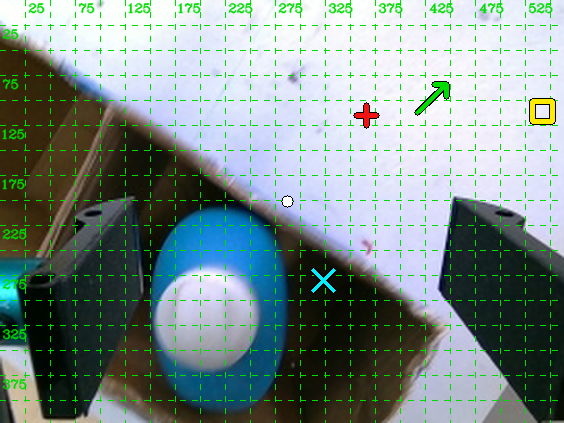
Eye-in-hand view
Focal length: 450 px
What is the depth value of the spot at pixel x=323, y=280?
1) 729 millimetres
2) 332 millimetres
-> 2
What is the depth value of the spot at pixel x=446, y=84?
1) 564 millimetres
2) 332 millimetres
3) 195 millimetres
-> 2
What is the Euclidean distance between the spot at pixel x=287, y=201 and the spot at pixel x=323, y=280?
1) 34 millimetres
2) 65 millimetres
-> 2
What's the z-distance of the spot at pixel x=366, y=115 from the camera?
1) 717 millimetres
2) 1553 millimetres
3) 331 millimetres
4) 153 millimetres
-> 3
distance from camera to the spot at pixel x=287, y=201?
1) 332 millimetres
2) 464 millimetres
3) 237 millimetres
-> 1
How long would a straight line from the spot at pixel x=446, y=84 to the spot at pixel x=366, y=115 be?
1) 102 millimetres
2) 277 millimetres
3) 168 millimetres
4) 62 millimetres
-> 4
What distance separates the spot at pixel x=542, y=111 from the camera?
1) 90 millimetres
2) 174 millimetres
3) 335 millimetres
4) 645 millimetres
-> 3
